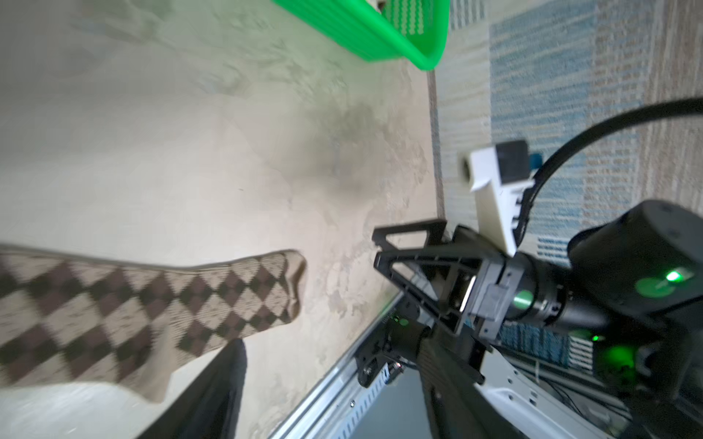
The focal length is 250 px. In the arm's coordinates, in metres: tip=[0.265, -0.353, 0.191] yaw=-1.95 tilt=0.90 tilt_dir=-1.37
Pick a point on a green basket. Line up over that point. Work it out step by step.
Green basket: pixel (416, 23)
Going straight down, the gripper lands at: (197, 273)
Error right in the image ≈ 0.262 m
Error up in the image ≈ 0.296 m
Image right, in the arm's axes = (cos(yaw), sin(yaw)) = (cos(-1.95), sin(-1.95)) = (-0.370, -0.929)
Image up, in the arm's axes = (-sin(yaw), cos(yaw)) = (0.929, -0.370)
Move = error right × image right + error up × image up = 0.262 × (-0.370, -0.929) + 0.296 × (0.929, -0.370) = (0.178, -0.353) m
New position = tip + move = (0.265, -0.353) + (0.178, -0.353) = (0.443, -0.706) m
Distance to move = √(0.178² + (-0.353)²) = 0.395 m
Lined up before moving (within 0.02 m)? 0.395 ≥ 0.02, so no
